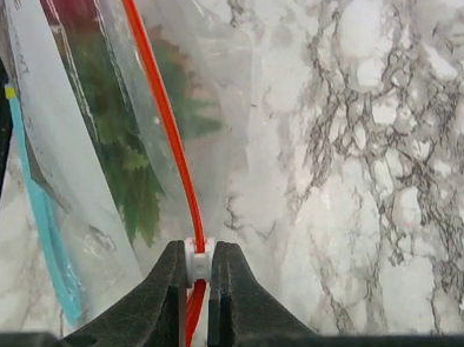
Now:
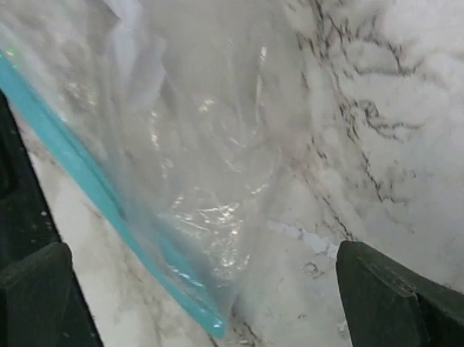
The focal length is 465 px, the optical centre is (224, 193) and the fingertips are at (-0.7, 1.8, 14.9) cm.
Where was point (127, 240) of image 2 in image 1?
[43, 247]
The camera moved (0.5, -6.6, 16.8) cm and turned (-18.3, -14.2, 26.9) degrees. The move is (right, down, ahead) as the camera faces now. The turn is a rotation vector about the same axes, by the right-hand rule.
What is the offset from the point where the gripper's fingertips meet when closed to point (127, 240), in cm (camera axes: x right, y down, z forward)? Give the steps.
Same point in image 1: (43, 247)
Lens distortion: small
Without the rotation = (43, 247) rotated by (18.3, 14.2, -26.9) degrees = (171, 149)
Disparity in y = 149 − 240 = -91 px
Pixels from centre = 149 − 193 = -44 px
Depth = (focal length × move down − pixels from centre × move ahead) ÷ disparity = (465 × (-6.6) − (-44) × 16.8) ÷ (-91) = (-3069 − (-739.2)) ÷ (-91) = -2329.8 ÷ (-91) = 25.6 cm
Right of the camera = (x − centre x) × depth ÷ focal length = (127 − 224) × 25.6 ÷ 465 = -5.3 cm
Down from the camera = (y − centre y) × depth ÷ focal length = (240 − 193) × 25.6 ÷ 465 = 2.6 cm
From the fingertips = (right, down, depth) − fingertips = (-5.3, 2.6, 25.6) − (-0.7, 1.8, 14.9) = (-4.6, 0.8, 10.7) cm
If I closed now, would that point be between the fingertips? no
